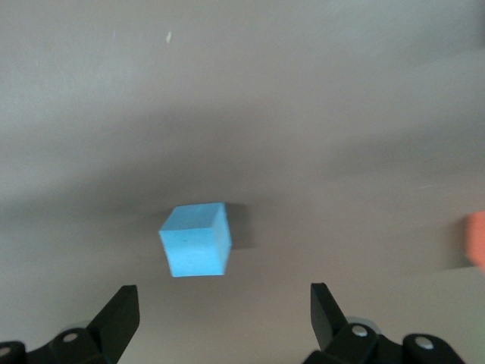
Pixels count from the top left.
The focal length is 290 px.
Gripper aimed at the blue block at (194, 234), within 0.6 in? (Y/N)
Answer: N
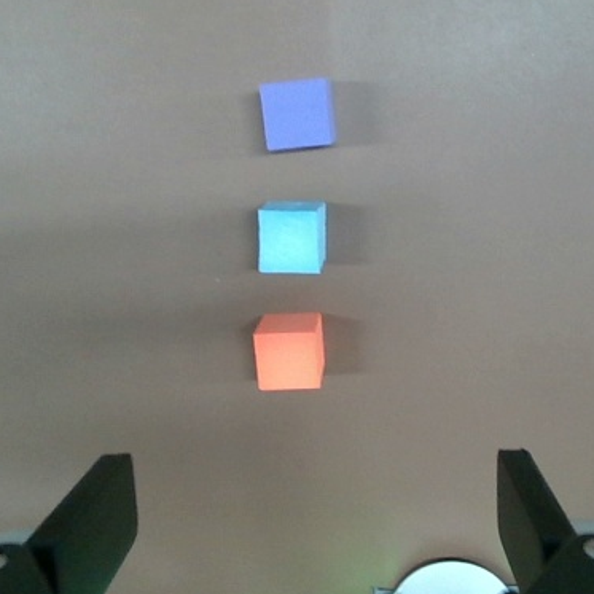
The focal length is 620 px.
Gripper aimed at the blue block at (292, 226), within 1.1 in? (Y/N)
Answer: N
